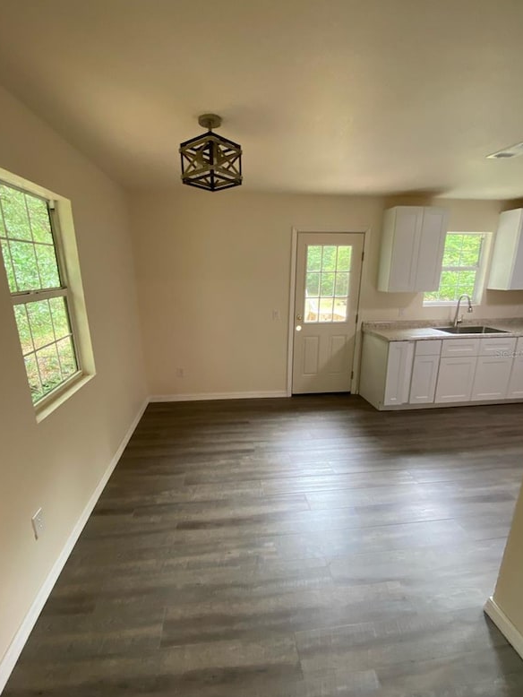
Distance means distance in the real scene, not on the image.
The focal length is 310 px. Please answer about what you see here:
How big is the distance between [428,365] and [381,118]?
2.62 m

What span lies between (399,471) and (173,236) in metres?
3.23

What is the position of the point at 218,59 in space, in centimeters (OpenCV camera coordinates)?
(-17, -114, 122)

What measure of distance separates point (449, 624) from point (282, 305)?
302 centimetres

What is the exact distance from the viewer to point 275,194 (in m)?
3.47

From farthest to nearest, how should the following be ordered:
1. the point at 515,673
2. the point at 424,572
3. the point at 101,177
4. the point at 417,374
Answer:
1. the point at 417,374
2. the point at 101,177
3. the point at 424,572
4. the point at 515,673

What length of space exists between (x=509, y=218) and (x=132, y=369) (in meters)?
4.70

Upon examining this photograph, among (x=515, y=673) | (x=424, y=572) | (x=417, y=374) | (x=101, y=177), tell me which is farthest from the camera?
(x=417, y=374)

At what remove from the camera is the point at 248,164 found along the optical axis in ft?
8.09

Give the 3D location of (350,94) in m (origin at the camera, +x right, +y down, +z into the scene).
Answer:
(0.42, -1.20, 1.49)

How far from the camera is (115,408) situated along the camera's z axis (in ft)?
8.81

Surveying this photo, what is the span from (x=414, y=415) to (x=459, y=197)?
102 inches

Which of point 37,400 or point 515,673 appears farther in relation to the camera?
point 37,400

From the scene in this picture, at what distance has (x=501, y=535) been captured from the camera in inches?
75.4

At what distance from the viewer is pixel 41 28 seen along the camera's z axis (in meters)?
1.05

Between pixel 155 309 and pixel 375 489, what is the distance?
288cm

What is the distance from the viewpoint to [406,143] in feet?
6.79

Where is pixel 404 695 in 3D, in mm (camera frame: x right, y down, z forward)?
(554, 1352, 1182)

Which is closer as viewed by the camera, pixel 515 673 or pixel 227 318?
pixel 515 673

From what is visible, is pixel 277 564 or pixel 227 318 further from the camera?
pixel 227 318

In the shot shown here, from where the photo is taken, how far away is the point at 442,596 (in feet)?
5.10

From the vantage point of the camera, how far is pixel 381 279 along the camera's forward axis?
12.3 ft

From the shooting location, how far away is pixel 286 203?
3515 mm
